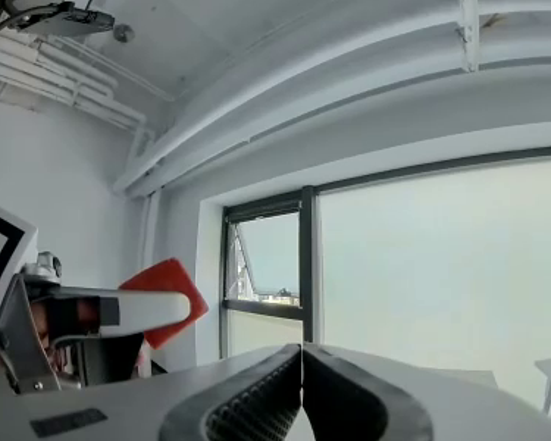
- 0.5 meters — is point column 379, row 347 closer than that to the camera? Answer yes or no.
- No.
- 0.4 meters — is point column 353, row 100 closer than that to the camera? Answer yes or no.
- No.
- is point column 163, row 237 behind point column 406, row 55 depth-wise
Answer yes or no.
- Yes.
- Estimate the distance between the camera and point column 187, row 38. I need it in m. Tell me briefly.
- About 1.76 meters.
- I'm wondering how far point column 246, row 291 is from point column 406, row 55. I need it in m. Answer in a sentence.
- I get 2.01 meters.
- depth of point column 246, row 291
I need it in m. Tell me briefly.
- About 1.98 meters from the camera.
- How far off is point column 227, row 347 from whoever took this picture (m)? Answer in a sentence.
- Its depth is about 1.77 meters.
